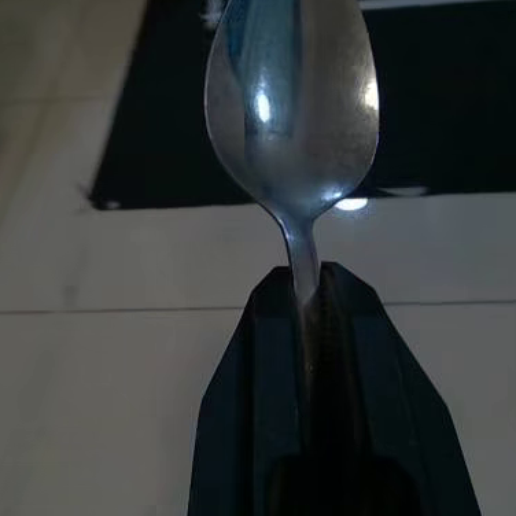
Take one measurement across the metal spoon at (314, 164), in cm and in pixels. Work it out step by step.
Physical size ≈ 3.1 cm
Edges: (231, 173), (372, 159)
Size in the image = √((372 − 231)² + (173 − 159)²) = 142 px
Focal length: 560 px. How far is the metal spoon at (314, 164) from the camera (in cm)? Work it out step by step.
Depth = focal length × physical size ÷ size in the image = 560 × 3.1 ÷ 142 = 12.2 cm
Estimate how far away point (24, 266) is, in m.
0.976
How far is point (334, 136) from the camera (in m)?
0.120
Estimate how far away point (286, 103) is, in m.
0.119
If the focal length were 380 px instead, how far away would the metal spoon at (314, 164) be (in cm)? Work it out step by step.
Depth = focal length × physical size ÷ size in the image = 380 × 3.1 ÷ 142 = 8.3 cm
